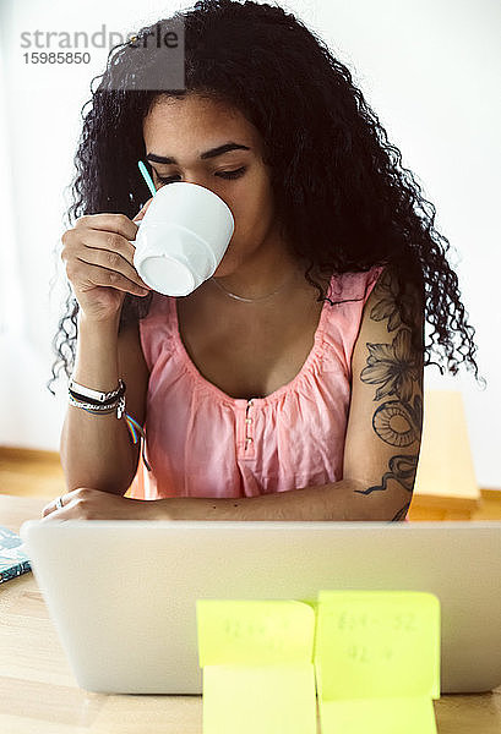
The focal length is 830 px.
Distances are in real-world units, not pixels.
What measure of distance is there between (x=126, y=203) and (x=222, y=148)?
240mm

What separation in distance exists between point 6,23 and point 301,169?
0.55 m

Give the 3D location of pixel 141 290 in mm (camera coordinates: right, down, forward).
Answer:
(-141, -99, 1067)

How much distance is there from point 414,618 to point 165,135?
2.38ft

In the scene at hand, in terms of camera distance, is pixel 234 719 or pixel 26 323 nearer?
pixel 234 719

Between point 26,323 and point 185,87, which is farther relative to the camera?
point 26,323

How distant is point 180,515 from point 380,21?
2.52 ft

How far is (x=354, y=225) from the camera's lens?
1.25m

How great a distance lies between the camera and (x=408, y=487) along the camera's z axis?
1107mm

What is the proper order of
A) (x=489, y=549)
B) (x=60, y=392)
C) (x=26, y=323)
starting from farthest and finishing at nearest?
(x=60, y=392) > (x=26, y=323) > (x=489, y=549)

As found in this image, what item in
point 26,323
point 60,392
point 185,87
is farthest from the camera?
point 60,392

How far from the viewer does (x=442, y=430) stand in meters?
1.42

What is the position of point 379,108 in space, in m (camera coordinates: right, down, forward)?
(0.19, -0.39, 1.23)

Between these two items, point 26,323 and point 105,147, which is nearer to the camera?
point 105,147

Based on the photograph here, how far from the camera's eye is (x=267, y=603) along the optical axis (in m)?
0.66

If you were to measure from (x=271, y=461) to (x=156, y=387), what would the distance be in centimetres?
21

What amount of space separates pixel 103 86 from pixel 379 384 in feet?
2.02

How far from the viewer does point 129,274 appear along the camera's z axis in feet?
3.41

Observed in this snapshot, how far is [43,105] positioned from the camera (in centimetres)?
140

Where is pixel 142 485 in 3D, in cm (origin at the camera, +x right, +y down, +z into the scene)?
(-17, 19, 134)

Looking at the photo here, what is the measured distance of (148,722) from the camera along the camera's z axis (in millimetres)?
701

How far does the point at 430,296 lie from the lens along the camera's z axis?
4.11 feet

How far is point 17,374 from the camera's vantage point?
2.84 meters
